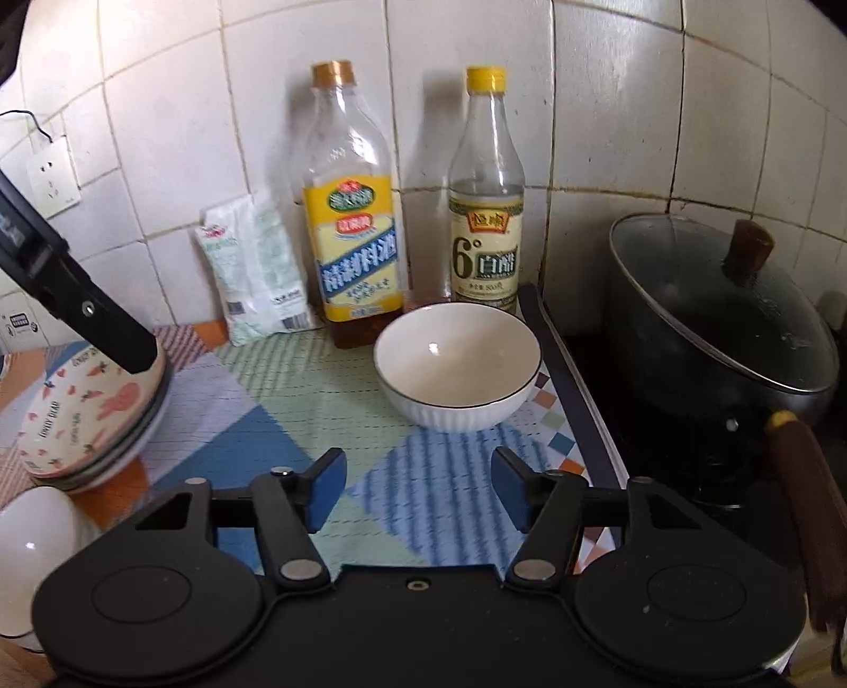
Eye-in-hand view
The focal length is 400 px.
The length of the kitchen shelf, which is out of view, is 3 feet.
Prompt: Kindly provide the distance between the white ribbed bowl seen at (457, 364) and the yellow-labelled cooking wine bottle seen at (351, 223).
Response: I get 14.2 cm.

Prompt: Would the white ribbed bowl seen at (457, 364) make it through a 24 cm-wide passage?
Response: Yep.

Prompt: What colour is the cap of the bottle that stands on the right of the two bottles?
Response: Yellow

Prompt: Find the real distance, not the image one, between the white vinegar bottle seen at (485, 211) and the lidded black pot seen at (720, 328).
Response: It's about 19.8 cm.

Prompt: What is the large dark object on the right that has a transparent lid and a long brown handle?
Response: It is a cooking pot.

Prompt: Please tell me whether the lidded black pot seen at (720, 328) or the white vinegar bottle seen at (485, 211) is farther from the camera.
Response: My answer is the white vinegar bottle.

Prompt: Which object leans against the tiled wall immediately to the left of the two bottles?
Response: A white and green packet

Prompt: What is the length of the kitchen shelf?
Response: 3 feet

